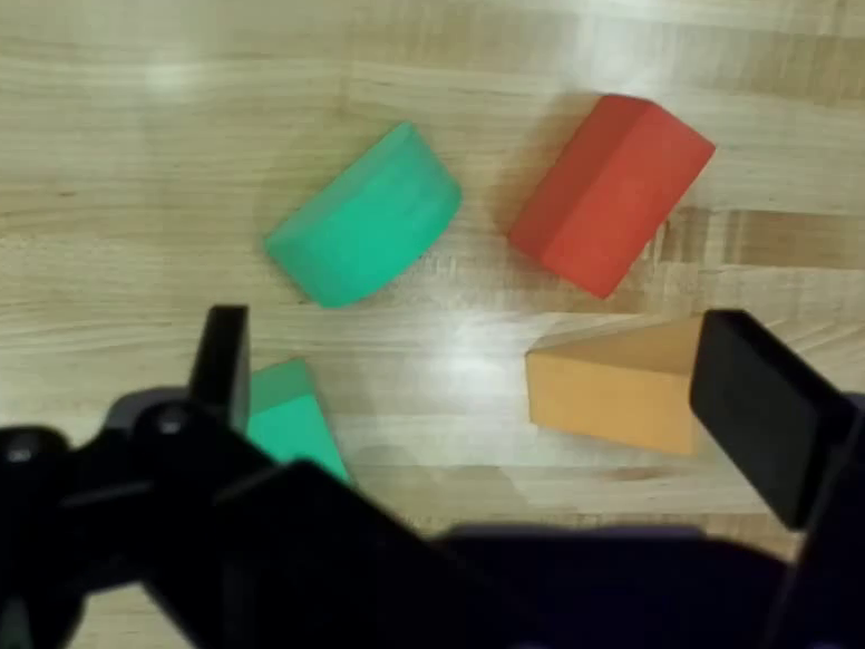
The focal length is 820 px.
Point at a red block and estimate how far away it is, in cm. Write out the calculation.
Pixel: (612, 199)
Endpoints: (549, 271), (667, 111)
Apparent span = sqrt((667 - 549)**2 + (271 - 111)**2) = 199 px
True span ~ 7.7 cm
Depth = focal length * true span / apparent span = 820 * 7.7 / 199 = 31.7 cm
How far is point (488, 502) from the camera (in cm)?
40.2
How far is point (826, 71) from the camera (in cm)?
36.3
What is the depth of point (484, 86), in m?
0.346
